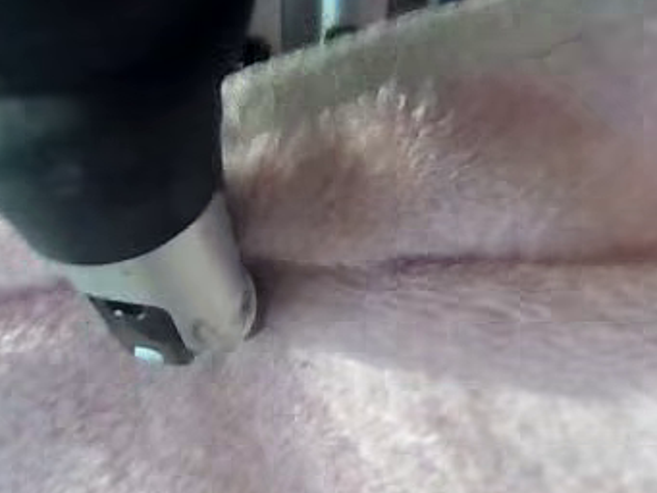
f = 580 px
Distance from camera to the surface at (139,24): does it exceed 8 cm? No.
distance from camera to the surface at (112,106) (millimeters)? 57 mm.
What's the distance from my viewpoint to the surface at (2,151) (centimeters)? 5.4 cm.
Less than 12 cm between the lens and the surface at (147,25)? Yes.
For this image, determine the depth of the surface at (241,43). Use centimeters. 6.6 cm.
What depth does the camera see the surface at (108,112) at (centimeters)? 5.7 cm.
